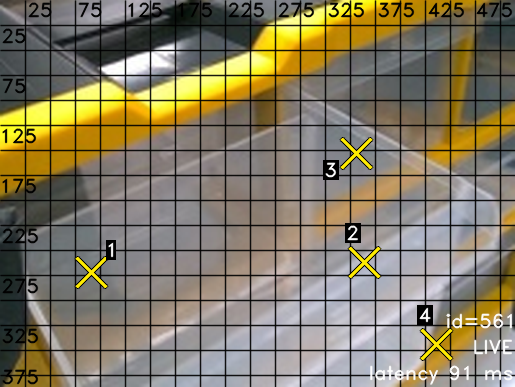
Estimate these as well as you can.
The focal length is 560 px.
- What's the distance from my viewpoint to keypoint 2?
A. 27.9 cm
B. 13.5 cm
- B.
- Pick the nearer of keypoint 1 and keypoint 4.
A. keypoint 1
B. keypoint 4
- A.
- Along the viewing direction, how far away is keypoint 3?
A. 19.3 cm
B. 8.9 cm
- A.
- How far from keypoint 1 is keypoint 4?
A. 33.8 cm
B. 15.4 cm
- A.
